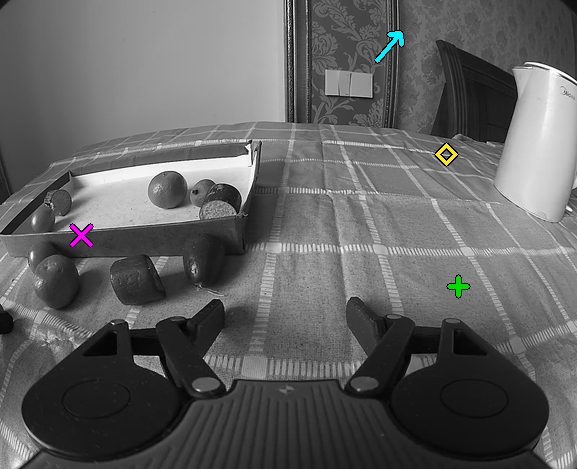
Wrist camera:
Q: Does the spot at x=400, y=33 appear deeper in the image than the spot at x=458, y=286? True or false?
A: true
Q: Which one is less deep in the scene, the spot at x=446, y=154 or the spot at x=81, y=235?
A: the spot at x=81, y=235
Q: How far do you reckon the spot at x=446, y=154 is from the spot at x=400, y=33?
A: 0.617 m
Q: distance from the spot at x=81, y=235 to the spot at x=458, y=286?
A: 0.317 m
